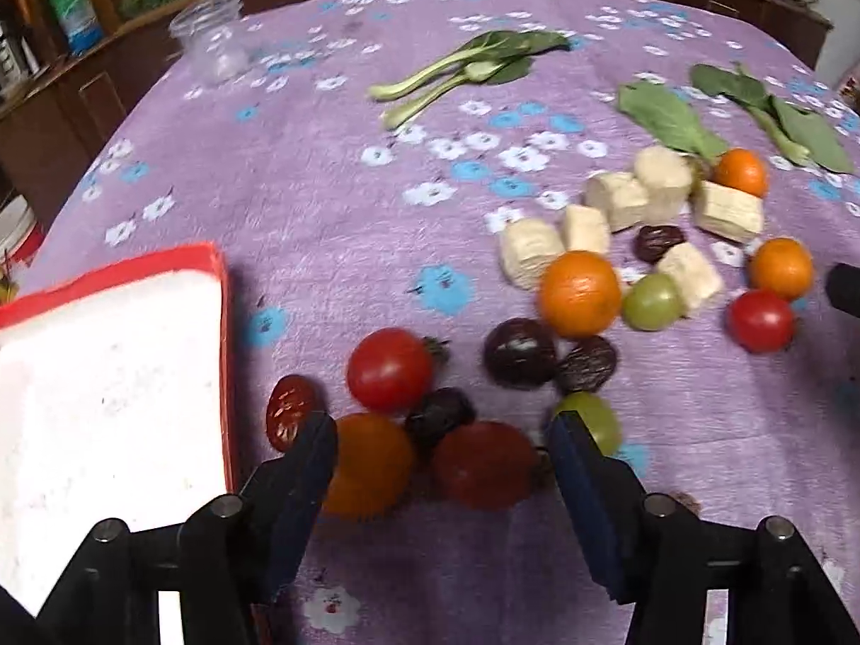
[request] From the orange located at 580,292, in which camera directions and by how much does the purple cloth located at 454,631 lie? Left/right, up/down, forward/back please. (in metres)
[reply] left 0.048 / down 0.114 / back 0.042
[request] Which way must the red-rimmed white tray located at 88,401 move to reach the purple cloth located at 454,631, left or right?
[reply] right
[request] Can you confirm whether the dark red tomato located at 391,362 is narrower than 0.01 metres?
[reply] no
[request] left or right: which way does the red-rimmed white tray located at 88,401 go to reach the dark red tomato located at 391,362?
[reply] right
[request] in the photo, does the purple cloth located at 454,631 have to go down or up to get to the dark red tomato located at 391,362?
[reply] up
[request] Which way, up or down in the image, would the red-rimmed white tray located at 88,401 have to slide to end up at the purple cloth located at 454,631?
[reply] down
